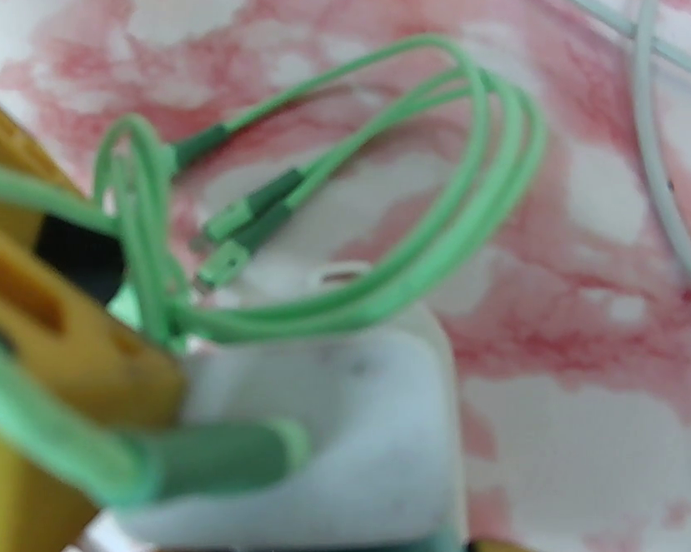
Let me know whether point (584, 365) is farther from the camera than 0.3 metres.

no

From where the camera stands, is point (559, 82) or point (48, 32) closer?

point (559, 82)

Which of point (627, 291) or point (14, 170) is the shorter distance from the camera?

point (14, 170)

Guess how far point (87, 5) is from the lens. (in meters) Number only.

0.192

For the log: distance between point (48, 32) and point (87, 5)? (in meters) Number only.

0.020

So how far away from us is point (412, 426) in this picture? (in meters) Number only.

0.068

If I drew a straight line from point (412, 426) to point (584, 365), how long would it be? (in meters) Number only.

0.096

